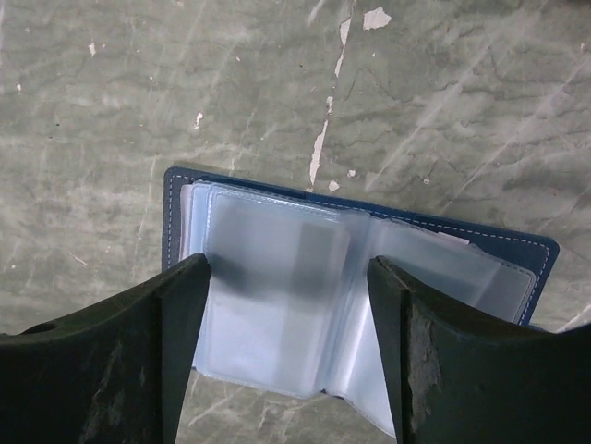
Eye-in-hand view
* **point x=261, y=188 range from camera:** 0.149 meters
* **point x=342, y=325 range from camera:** 0.164 meters
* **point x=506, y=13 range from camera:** 0.116 meters
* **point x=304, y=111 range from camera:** 0.136 meters
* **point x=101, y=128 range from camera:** 0.148 meters
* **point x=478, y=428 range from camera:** 0.066 meters
